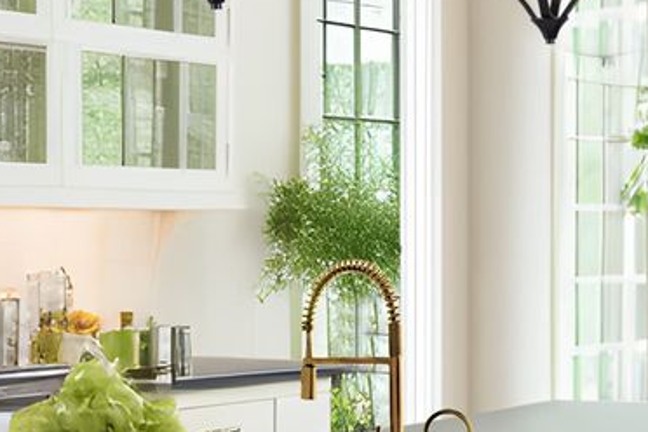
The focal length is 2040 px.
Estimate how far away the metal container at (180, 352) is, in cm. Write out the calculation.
Edges: (181, 324), (181, 378)
True size ≈ 14.0 cm
Apparent size = 378 - 324 = 54 px
Depth = focal length * true size / apparent size = 2040 * 14.0 / 54 = 528.9 cm
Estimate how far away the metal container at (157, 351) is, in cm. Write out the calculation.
Edges: (153, 320), (152, 374)
True size ≈ 14.0 cm
Apparent size = sqrt((153 - 152)^2 + (374 - 320)^2) = 54 px
Depth = focal length * true size / apparent size = 2040 * 14.0 / 54 = 528.9 cm
